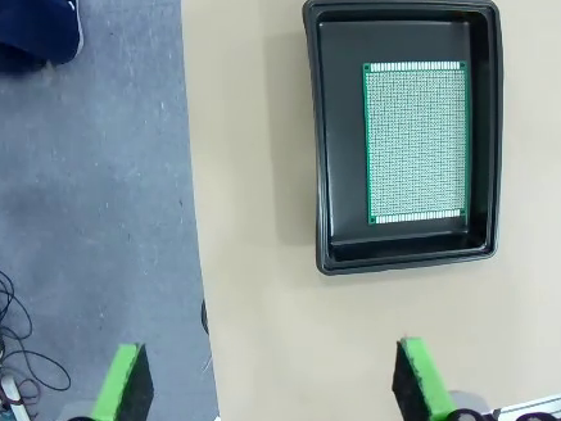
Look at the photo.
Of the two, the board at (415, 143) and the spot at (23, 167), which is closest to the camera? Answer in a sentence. Depth-wise, of the board at (415, 143) and the spot at (23, 167), the nearer is the board at (415, 143).
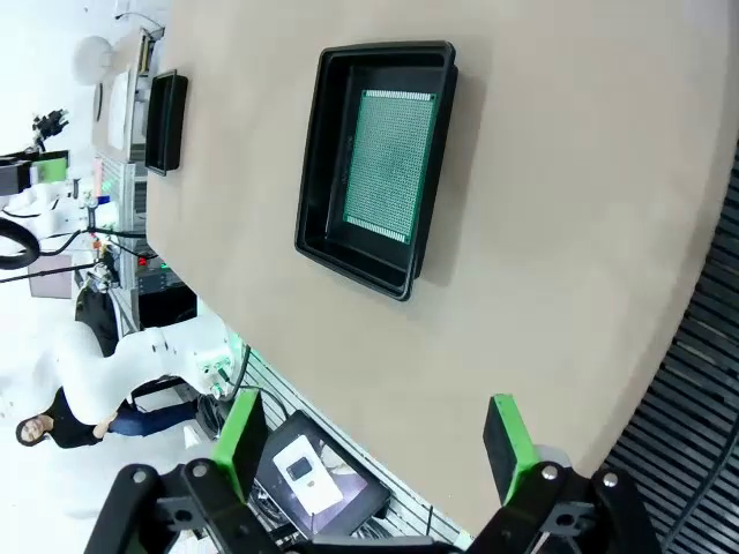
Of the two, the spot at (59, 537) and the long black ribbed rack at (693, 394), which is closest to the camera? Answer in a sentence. Depth-wise, of the spot at (59, 537) and the long black ribbed rack at (693, 394), the nearer is the long black ribbed rack at (693, 394).
